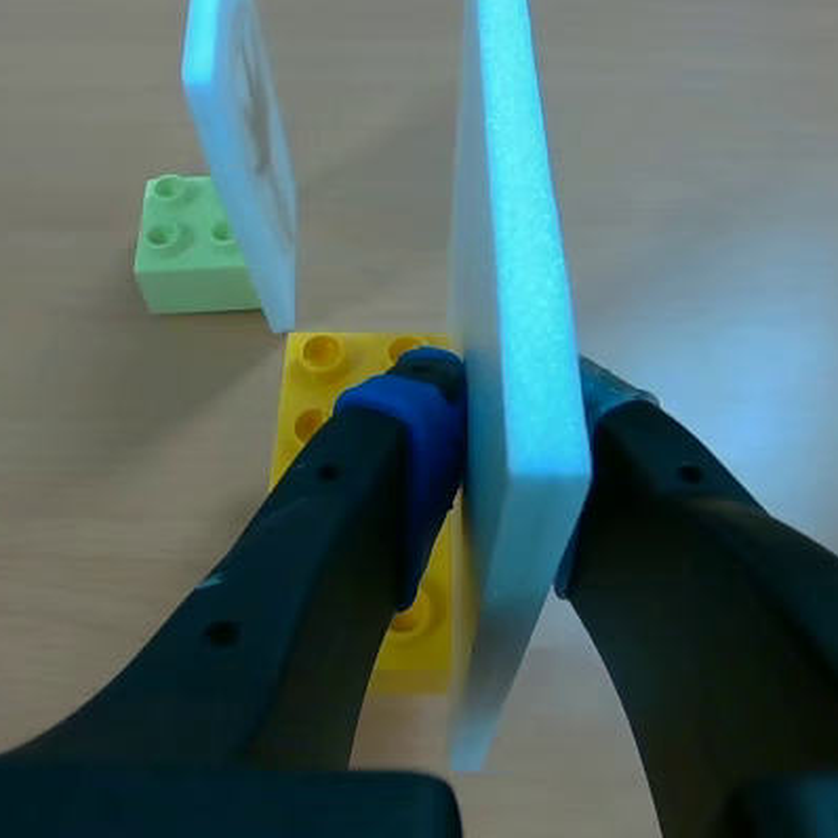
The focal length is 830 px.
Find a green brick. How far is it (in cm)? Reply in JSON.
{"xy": [194, 241], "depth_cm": 19.7}
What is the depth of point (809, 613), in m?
0.068
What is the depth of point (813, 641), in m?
0.065
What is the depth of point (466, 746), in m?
0.136
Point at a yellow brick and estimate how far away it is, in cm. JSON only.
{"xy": [302, 392], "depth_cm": 17.6}
